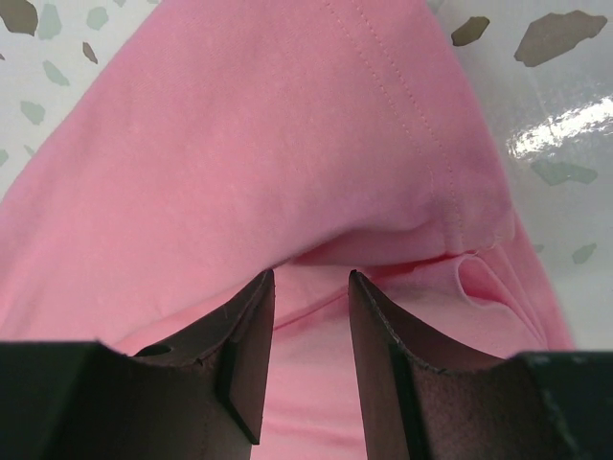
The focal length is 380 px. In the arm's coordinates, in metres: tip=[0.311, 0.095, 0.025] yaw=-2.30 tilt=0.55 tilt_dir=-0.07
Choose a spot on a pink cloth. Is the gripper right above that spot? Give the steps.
Pink cloth: pixel (256, 134)
Spot straight below the gripper: (320, 266)
Offset right in the picture: about -0.025 m
Offset up in the picture: about 0.054 m
Picture right, in the arm's axes = (cos(yaw), sin(yaw)) = (cos(-2.30), sin(-2.30)) = (-0.666, -0.746)
Picture up, in the arm's axes = (-sin(yaw), cos(yaw)) = (0.746, -0.666)
Move = offset right * picture right + offset up * picture up = -0.025 * (-0.666, -0.746) + 0.054 * (0.746, -0.666) = (0.057, -0.017) m
New position = tip + move = (0.311, 0.095) + (0.057, -0.017) = (0.368, 0.078) m
Length of the move = sqrt(0.057^2 + (-0.017)^2) = 0.059 m
Lined up (within 0.02 m)? 0.059 >= 0.02, so no
